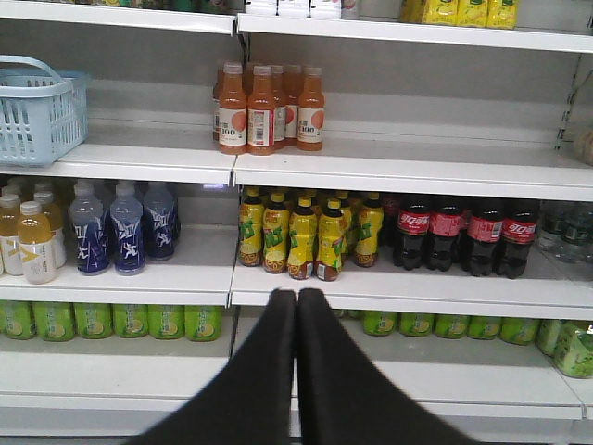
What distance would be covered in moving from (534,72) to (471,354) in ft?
2.573

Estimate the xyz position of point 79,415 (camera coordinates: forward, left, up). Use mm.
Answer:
(1122, 521, -504)

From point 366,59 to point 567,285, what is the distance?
0.781 m

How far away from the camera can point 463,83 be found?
123.8 cm

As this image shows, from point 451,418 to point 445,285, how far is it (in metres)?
0.328

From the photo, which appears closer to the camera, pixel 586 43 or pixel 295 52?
pixel 586 43

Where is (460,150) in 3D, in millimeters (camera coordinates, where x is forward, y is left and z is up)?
(1216, -436, 151)

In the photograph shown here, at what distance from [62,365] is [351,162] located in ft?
2.873

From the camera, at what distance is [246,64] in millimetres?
1203

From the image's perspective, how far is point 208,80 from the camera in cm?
122.1

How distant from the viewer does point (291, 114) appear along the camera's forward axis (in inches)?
44.53

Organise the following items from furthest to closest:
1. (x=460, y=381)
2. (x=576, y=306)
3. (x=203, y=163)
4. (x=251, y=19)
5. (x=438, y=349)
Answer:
(x=438, y=349) > (x=460, y=381) > (x=576, y=306) > (x=203, y=163) > (x=251, y=19)

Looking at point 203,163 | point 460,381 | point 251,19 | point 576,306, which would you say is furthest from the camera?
point 460,381

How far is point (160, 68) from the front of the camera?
1.207 meters

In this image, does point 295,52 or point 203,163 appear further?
point 295,52

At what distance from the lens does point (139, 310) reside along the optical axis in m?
1.243

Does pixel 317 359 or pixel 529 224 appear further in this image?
pixel 529 224

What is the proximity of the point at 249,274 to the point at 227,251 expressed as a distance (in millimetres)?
136

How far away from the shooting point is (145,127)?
1247mm

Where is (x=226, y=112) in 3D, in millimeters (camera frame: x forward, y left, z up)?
(1016, 151, 211)

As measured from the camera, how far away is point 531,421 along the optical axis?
1157mm

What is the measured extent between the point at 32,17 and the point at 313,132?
60.6 centimetres

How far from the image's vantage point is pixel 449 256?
1186mm
